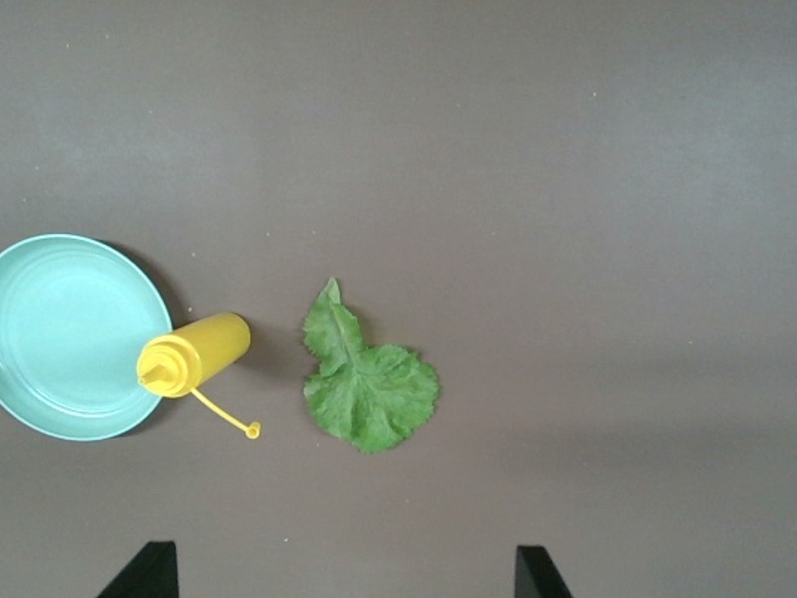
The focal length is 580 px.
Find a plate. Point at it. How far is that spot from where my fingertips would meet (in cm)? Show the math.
Where the fingertips would meet: at (351, 558), depth ≈ 16.4 cm
Plate: at (66, 312), depth ≈ 55.5 cm
Forward = object depth - fingertip depth = 55.5 - 16.4 = 39.1 cm
Right of the fingertips ≈ -30.3 cm
Down from the fingertips ≈ -9.5 cm
Distance = sqrt(forward^2 + right^2 + down^2) = sqrt(39.1^2 + (-30.3)^2 + (-9.5)^2) = 50.4 cm
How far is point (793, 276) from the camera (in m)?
0.53
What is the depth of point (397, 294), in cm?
54.5
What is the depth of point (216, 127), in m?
0.52
